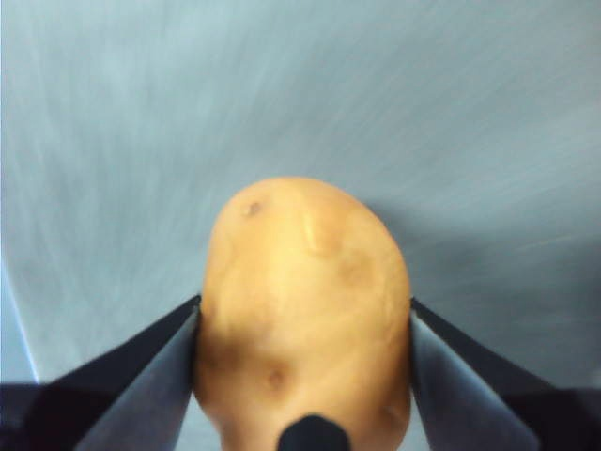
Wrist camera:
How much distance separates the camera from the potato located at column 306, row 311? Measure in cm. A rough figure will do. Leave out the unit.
10
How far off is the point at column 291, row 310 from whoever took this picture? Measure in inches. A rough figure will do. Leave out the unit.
4
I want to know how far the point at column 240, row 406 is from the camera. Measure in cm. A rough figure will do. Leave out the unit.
10
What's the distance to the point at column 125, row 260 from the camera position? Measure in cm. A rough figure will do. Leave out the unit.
20
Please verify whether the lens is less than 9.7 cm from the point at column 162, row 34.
No
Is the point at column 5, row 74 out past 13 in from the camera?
No
